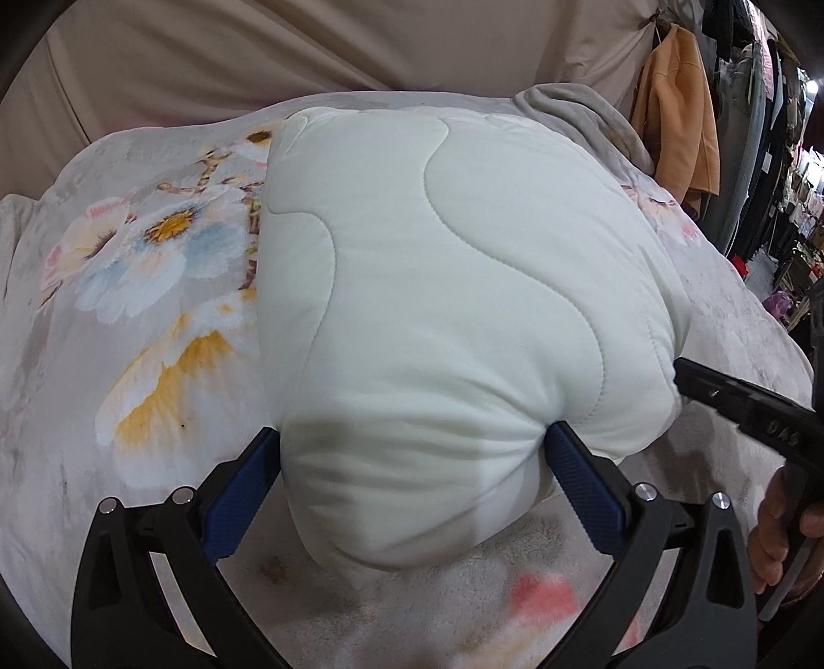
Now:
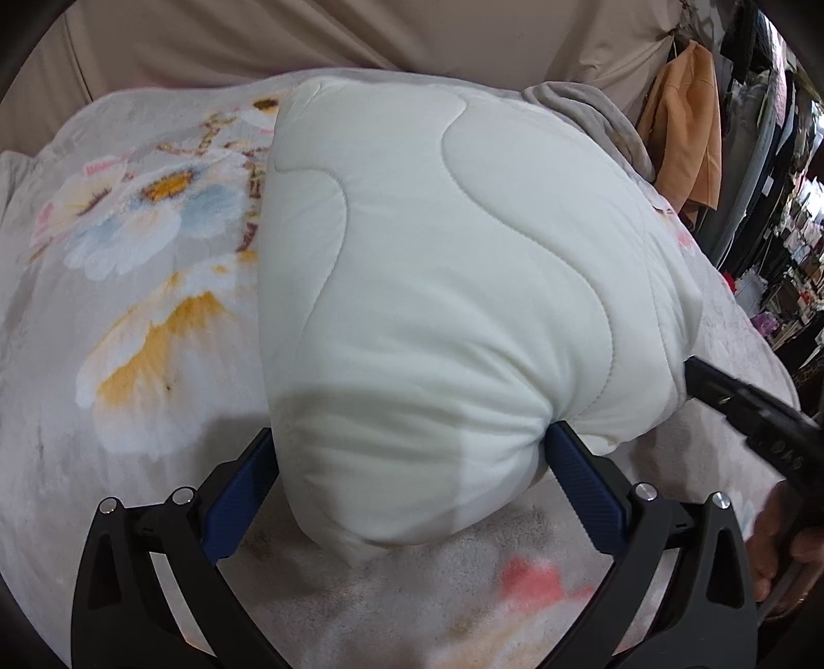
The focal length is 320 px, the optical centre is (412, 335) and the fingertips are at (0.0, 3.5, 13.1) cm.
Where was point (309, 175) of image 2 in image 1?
[299, 218]
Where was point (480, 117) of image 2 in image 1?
[462, 143]
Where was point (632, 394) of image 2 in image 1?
[628, 408]
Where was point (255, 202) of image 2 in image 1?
[255, 238]
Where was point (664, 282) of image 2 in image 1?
[653, 294]
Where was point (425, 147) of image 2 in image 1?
[408, 182]
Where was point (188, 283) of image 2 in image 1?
[195, 324]
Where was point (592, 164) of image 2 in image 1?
[578, 179]
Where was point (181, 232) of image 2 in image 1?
[186, 273]
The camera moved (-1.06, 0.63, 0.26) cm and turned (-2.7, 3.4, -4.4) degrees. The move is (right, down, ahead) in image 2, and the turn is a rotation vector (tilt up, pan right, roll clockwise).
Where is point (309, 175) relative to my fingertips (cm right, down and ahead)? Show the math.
In image 1: (299, 218)
Lens distortion: too large to triangulate
Estimated depth ≈ 11.7 cm
Right of the camera ≈ -4.3 cm
Down from the camera ≈ -6.7 cm
Offset = (right, down, depth) − fingertips = (-4.3, -6.7, 11.7) − (0.0, 3.5, 13.1) = (-4.3, -10.2, -1.4) cm
Between the fingers? no
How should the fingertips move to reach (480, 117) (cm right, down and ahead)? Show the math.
In image 1: (462, 143)
Lens distortion: too large to triangulate
Estimated depth ≈ 12.4 cm
Right of the camera ≈ 3.3 cm
Down from the camera ≈ -10.4 cm
Offset = (right, down, depth) − fingertips = (3.3, -10.4, 12.4) − (0.0, 3.5, 13.1) = (3.3, -13.9, -0.7) cm
Between the fingers? no
